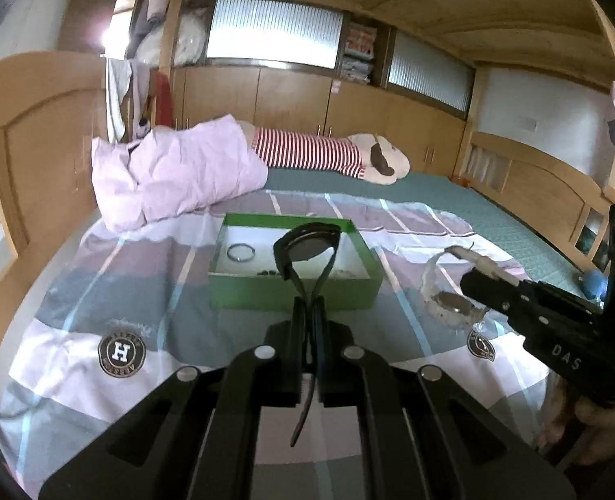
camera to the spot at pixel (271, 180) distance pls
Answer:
91.5 centimetres
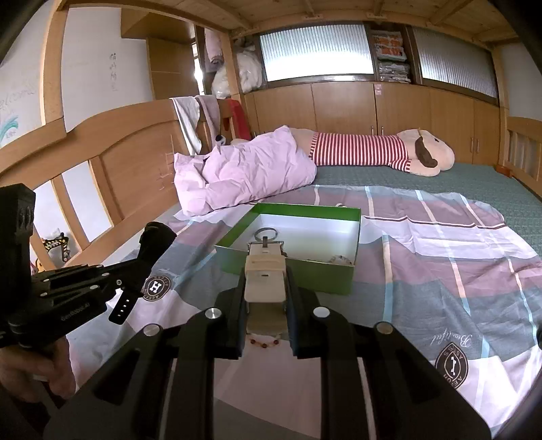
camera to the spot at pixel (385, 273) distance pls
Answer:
35.0 centimetres
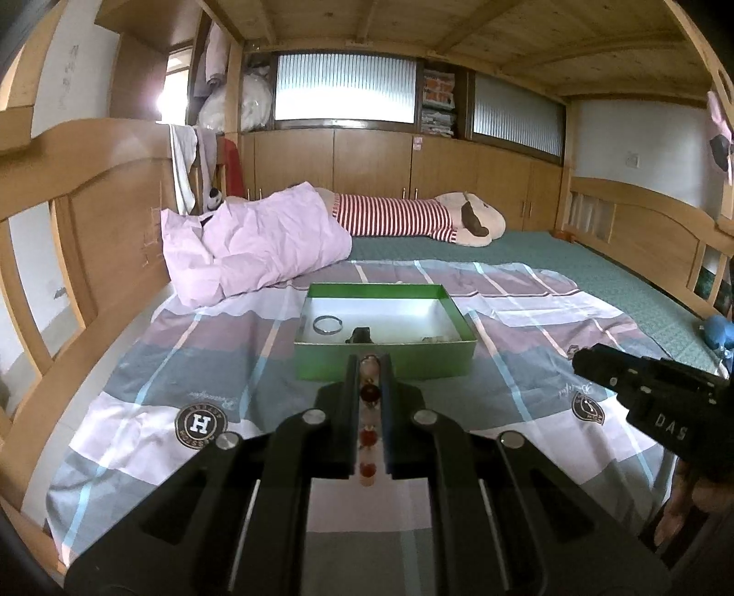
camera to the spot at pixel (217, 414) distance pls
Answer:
32.4 centimetres
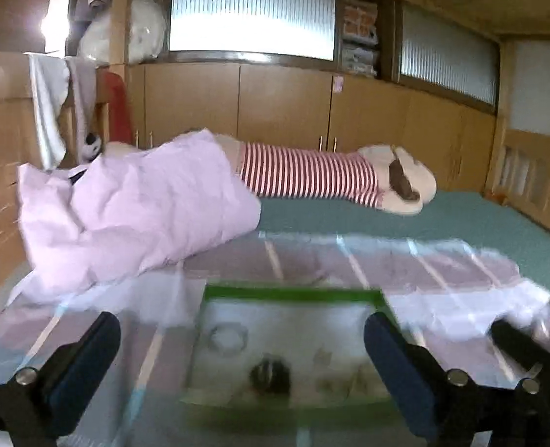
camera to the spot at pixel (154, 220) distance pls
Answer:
54.9 centimetres
